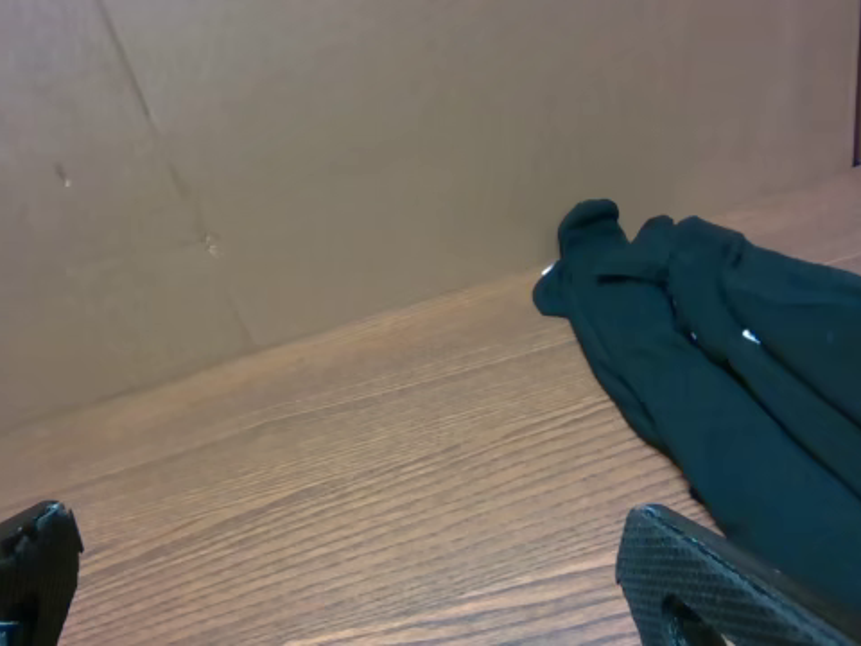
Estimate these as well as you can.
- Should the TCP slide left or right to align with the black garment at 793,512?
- right
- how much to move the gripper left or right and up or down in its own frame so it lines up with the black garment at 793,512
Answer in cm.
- right 20.1 centimeters, down 11.7 centimeters
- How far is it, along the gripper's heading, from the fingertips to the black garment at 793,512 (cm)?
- 13.2 centimeters
